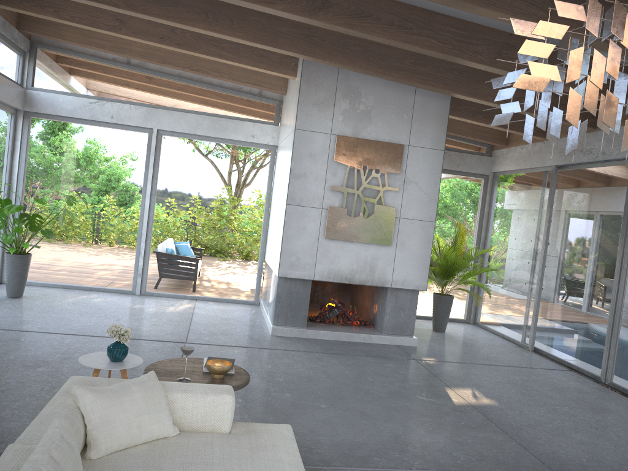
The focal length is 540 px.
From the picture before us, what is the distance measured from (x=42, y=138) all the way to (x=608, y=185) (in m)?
8.15

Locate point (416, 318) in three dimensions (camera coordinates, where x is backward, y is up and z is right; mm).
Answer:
(-9626, -1471, 1818)

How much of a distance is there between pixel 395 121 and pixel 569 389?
3.86m

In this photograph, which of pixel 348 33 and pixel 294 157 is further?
pixel 294 157

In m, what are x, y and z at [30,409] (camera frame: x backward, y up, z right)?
(-3.90, -1.25, -2.03)

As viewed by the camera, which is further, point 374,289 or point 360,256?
point 374,289

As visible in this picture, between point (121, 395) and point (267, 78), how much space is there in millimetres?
6429

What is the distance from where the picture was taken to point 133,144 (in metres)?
8.68

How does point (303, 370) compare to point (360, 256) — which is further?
point (360, 256)

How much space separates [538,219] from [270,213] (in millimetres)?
4152

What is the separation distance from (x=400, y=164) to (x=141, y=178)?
13.8ft

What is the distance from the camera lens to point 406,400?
200 inches

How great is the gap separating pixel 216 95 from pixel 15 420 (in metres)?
6.27

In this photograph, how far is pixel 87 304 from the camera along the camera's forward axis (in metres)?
7.61

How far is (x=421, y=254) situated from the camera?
735 cm

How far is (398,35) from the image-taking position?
17.3ft

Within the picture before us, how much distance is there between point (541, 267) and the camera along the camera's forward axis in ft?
26.1

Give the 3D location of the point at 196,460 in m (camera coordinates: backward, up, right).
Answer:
(-2.76, -1.14, -0.60)

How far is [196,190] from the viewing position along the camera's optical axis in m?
8.89

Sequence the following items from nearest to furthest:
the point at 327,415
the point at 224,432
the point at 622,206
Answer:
the point at 224,432 < the point at 327,415 < the point at 622,206

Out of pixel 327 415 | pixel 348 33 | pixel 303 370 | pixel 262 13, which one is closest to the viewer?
pixel 327 415

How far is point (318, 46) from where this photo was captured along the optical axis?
20.8 feet

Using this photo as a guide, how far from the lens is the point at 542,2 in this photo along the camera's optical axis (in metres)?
4.27
